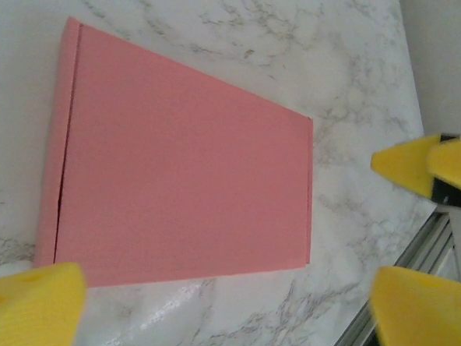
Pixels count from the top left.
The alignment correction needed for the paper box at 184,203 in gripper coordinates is 1.1 in left and 1.1 in down.
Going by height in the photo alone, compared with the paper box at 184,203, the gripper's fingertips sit lower.
